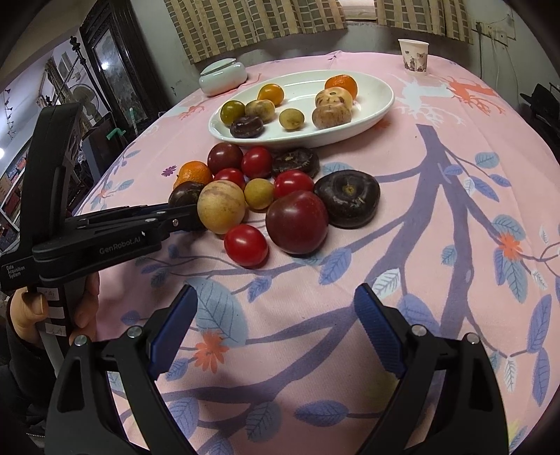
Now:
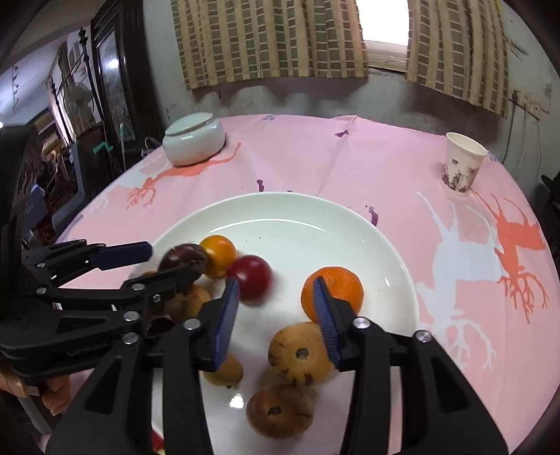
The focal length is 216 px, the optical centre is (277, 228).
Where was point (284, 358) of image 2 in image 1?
[324, 96]
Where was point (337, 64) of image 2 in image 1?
[320, 20]
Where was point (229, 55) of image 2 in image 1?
[225, 28]
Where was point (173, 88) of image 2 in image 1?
[176, 66]
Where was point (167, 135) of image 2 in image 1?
[203, 75]
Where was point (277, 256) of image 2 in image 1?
[306, 95]
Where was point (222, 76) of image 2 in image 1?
[222, 46]
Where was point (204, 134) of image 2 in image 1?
[232, 70]
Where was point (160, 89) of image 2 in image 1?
[163, 70]
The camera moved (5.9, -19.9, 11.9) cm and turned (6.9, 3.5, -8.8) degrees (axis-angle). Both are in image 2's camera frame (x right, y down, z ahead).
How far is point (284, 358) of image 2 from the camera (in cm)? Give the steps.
In image 1: (324, 96)
Lens distortion: too large to triangulate
Depth ≈ 11.6 cm
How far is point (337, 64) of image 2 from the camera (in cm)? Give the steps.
In image 1: (320, 20)
Lens distortion: too large to triangulate
Depth ≈ 60.2 cm
